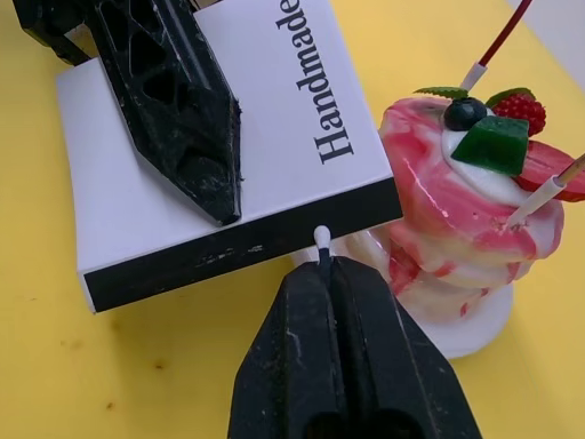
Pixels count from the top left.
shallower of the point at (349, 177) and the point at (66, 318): The point at (349, 177)
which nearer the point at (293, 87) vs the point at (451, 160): The point at (293, 87)
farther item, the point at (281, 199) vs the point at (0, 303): The point at (0, 303)
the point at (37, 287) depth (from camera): 6.1 inches
